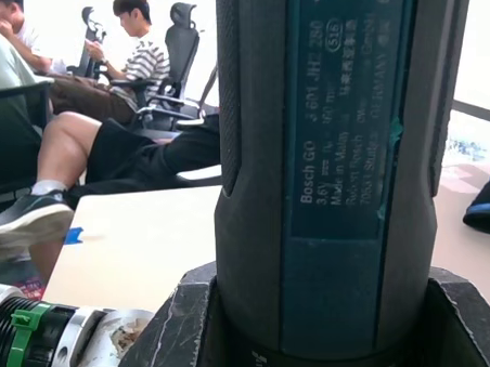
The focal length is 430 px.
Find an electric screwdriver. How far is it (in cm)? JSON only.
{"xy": [332, 156], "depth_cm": 5.9}
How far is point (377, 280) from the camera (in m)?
0.064
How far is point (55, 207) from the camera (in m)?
1.057
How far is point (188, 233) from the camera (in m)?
0.515
